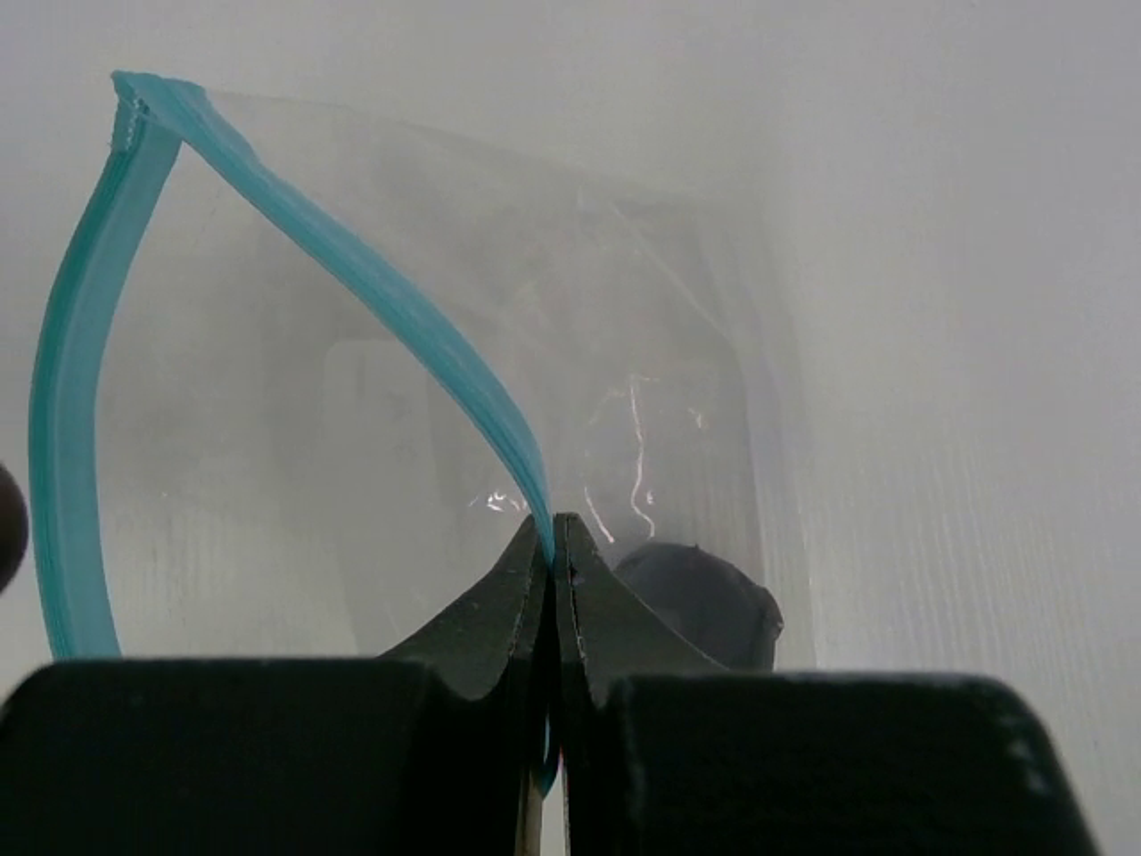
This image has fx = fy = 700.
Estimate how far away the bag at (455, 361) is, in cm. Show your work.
Real size ~ 25.2 cm
Edge pixels: (37, 365), (741, 359)
Size in the image = sqrt((741 - 37)**2 + (365 - 359)**2) = 704 px
Depth = focal length * real size / size in the image = 700 * 25.2 / 704 = 25.1 cm
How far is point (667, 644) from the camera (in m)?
0.083
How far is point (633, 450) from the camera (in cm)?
24.6
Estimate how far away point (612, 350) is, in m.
0.248
